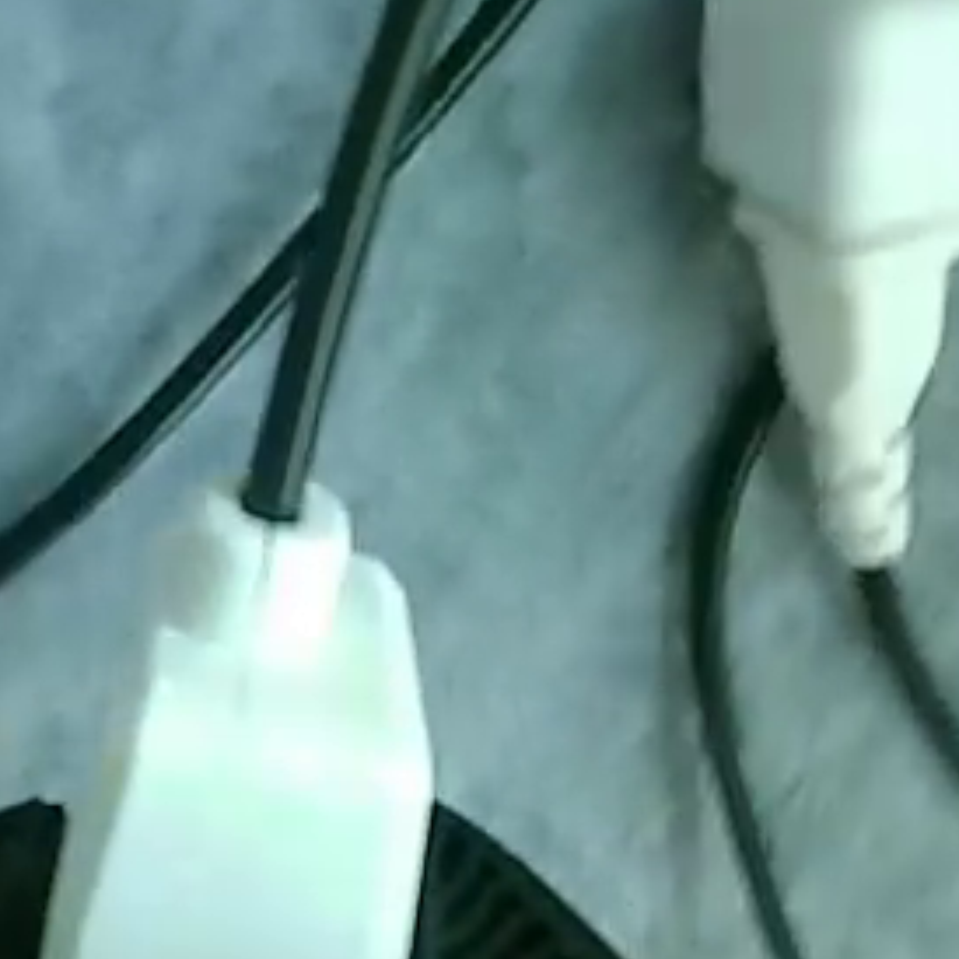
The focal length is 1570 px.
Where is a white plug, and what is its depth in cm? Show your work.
Pixel: (239, 950)
Opposite edges: (49, 907), (416, 929)
Size in pixels = √((416 - 49)² + (929 - 907)²) = 368 px
Actual size ≈ 2.5 cm
Depth = focal length × actual size / size in pixels = 1570 × 2.5 / 368 = 10.7 cm
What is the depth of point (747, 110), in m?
0.15
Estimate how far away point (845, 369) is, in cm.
15.4
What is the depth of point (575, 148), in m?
0.16
